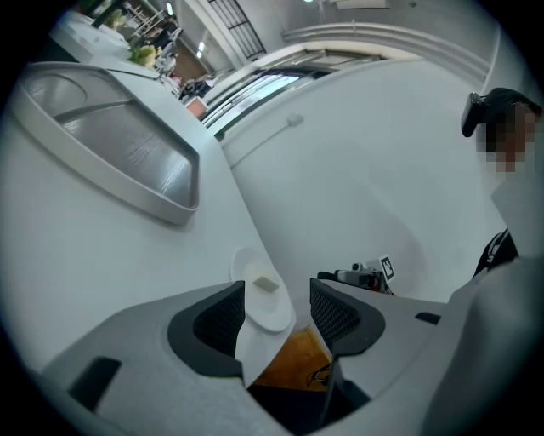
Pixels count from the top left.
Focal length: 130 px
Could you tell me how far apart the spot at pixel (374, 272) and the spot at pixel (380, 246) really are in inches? 9
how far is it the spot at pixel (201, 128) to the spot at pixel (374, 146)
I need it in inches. 39
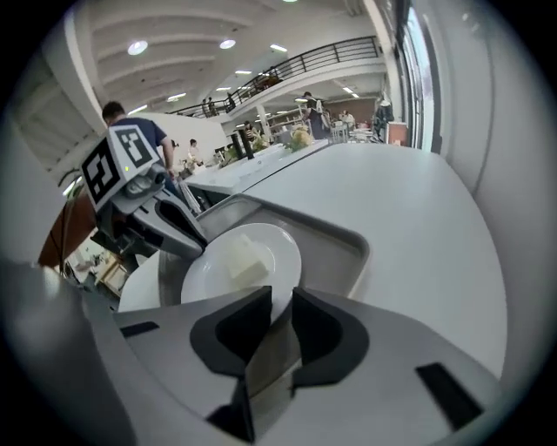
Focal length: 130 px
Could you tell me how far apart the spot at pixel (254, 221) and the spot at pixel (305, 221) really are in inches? 4
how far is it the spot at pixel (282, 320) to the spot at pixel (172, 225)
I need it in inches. 7
